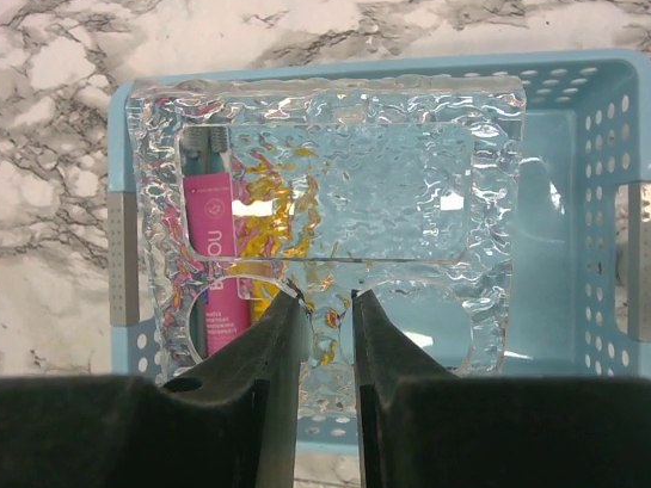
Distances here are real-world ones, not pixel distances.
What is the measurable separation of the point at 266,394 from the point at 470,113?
0.278 feet

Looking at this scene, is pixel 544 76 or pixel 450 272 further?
pixel 544 76

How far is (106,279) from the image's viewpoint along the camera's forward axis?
14.86 inches

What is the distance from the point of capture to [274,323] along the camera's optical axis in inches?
4.28

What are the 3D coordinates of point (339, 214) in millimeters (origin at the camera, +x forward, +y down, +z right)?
(137, -9, 4)

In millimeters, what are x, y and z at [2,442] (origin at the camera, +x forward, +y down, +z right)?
(33, 14, -22)

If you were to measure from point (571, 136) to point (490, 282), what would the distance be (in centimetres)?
21.5

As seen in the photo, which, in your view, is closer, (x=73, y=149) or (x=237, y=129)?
(x=237, y=129)

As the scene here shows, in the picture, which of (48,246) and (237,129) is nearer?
(237,129)

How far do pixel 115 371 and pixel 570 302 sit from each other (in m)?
0.29

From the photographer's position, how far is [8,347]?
399 mm

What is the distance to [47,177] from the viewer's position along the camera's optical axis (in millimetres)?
385

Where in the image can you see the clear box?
[358, 160]

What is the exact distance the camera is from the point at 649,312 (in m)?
0.22

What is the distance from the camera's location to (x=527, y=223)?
1.006 feet

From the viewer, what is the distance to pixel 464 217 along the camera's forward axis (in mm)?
128

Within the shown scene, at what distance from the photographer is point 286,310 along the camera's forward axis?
117mm

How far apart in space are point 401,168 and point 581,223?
0.713 ft
